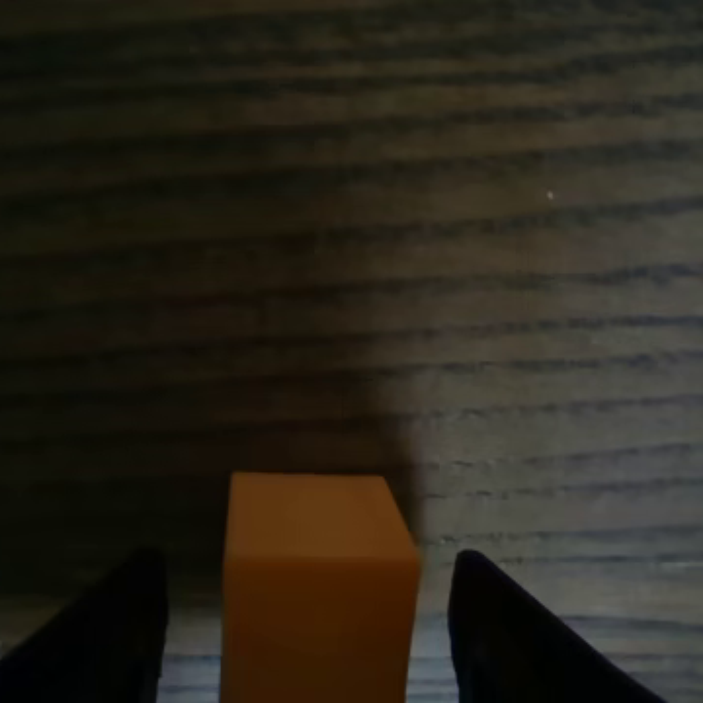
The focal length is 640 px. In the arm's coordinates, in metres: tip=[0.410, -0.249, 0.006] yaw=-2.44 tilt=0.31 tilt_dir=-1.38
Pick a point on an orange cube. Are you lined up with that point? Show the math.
Orange cube: pixel (319, 557)
Where the gripper would land: (302, 587)
Gap right in the picture: about 0.001 m
Gap up in the picture: about 0.014 m
Picture right, in the arm's axes = (cos(yaw), sin(yaw)) = (cos(-2.44), sin(-2.44)) = (-0.764, -0.645)
Picture up, in the arm's axes = (-sin(yaw), cos(yaw)) = (0.645, -0.764)
Move = gap right * picture right + gap up * picture up = 0.001 * (-0.764, -0.645) + 0.014 * (0.645, -0.764) = (0.008, -0.011) m
Target = tip + move = (0.410, -0.249) + (0.008, -0.011) = (0.418, -0.260) m
Distance to move = sqrt(0.008^2 + (-0.011)^2) = 0.014 m
Lined up (within 0.02 m)? 0.014 < 0.02, so yes
